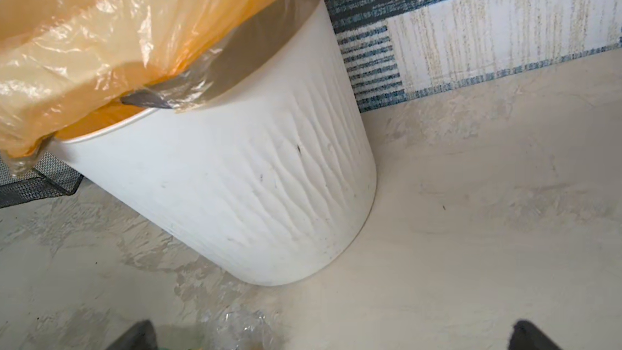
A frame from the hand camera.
You're trying to reach the bin at pixel x=247, y=178. Move left or right? Reply in plain English.
Relative to the end effector, the bin at pixel x=247, y=178 falls on the left.
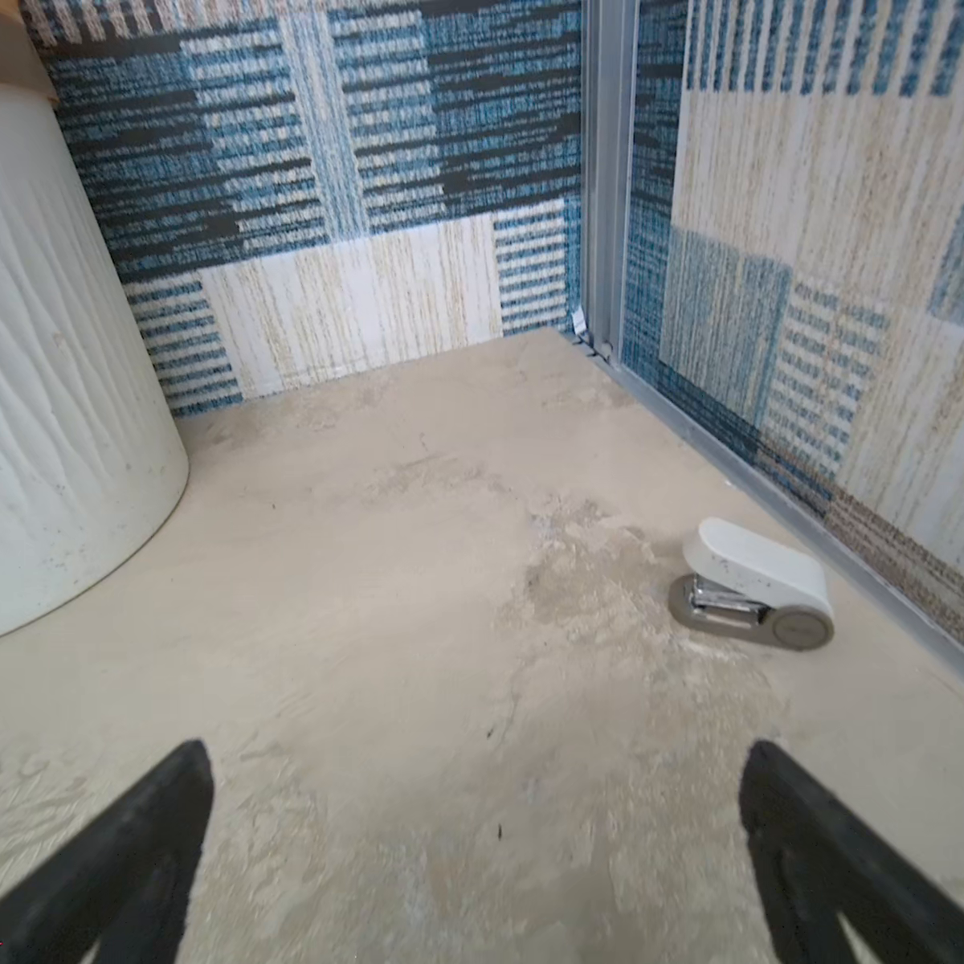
You're trying to reach the small white stapler at pixel x=758, y=575. Move left or right? Reply in plain English.
Relative to the end effector, the small white stapler at pixel x=758, y=575 falls on the right.
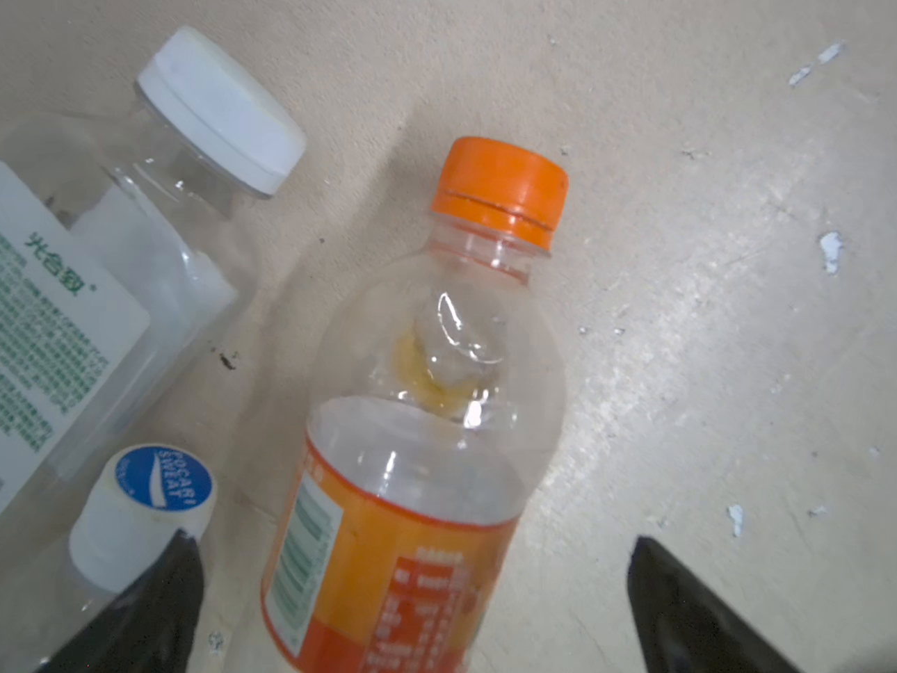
You're trying to reach the green-printed white label at pixel x=11, y=336. Move left or right? Reply in plain English.
Relative to the end effector, the green-printed white label at pixel x=11, y=336 falls on the left.
